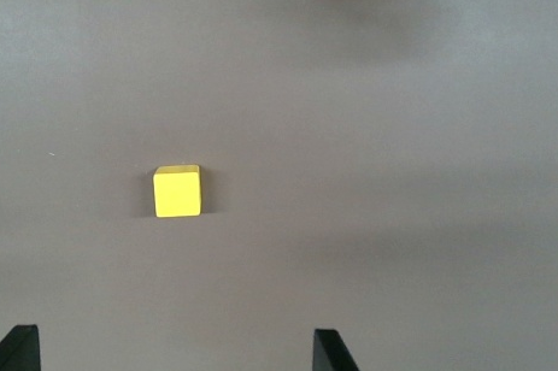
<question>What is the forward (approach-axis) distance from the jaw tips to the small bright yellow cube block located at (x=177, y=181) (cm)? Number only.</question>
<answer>35.2</answer>
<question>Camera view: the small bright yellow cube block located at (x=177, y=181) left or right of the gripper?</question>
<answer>left</answer>
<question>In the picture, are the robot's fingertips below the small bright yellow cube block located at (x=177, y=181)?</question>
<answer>yes</answer>
